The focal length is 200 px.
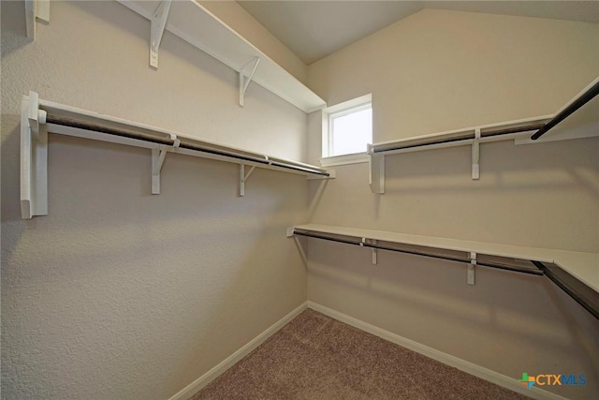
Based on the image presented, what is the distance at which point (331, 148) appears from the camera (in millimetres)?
2219

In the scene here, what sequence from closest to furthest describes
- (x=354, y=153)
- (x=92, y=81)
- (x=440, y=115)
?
(x=92, y=81)
(x=440, y=115)
(x=354, y=153)

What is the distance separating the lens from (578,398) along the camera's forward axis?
1087 millimetres

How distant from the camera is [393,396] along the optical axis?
1217 mm

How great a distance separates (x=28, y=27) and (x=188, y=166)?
0.72 m

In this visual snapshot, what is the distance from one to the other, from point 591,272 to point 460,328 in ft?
2.84

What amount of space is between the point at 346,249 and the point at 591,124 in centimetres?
159

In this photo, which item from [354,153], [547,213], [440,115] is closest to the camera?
[547,213]

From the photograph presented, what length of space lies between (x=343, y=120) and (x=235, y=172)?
1.34 metres

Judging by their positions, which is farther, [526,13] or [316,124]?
[316,124]

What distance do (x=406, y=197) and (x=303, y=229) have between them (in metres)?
0.91

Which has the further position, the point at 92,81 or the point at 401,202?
the point at 401,202

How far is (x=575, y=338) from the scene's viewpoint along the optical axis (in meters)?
1.09

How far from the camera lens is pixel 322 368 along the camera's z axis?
4.60 feet

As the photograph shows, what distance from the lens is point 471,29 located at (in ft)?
4.43

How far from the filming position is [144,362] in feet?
3.41

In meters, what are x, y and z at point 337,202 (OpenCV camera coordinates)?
(0.37, 0.03, 1.97)

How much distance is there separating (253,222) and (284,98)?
3.95 feet

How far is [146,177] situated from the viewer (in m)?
1.05

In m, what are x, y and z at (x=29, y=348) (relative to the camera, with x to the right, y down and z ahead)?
(-1.03, 0.57, 0.76)

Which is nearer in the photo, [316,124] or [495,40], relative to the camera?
[495,40]

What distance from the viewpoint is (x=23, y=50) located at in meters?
0.75

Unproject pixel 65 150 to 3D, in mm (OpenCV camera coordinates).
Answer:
(-971, -205, 827)
